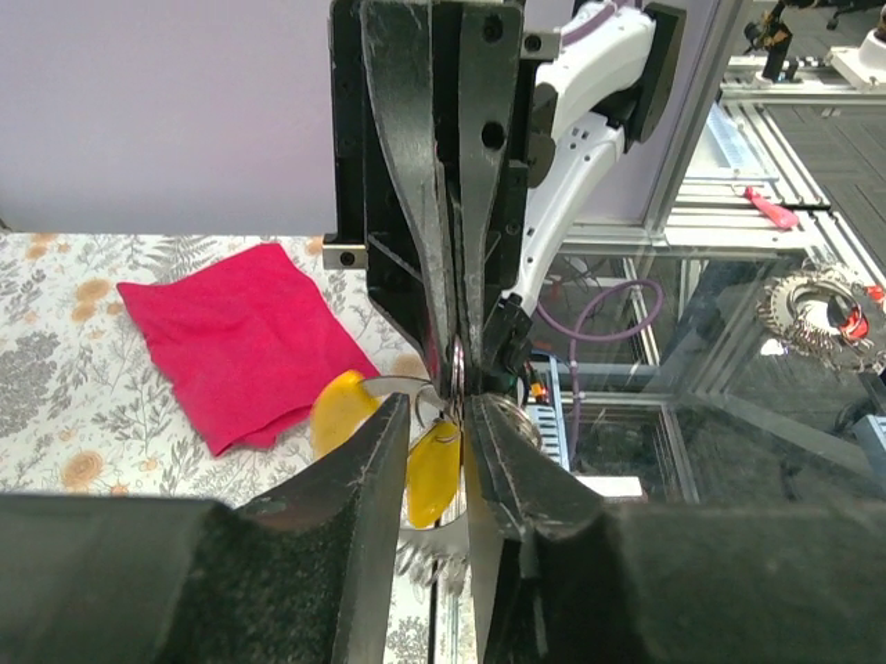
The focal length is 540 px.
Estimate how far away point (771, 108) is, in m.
1.049
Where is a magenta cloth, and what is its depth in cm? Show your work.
Pixel: (242, 339)
Edge pixels: (170, 382), (315, 282)
Size in the image = √((315 − 170)² + (382 − 282)²) = 176 px
Real size ≈ 21.0 cm
Distance = focal length × real size ÷ size in the image = 540 × 21.0 ÷ 176 = 64.4 cm
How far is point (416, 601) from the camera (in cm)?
46.9
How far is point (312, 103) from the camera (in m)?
0.688
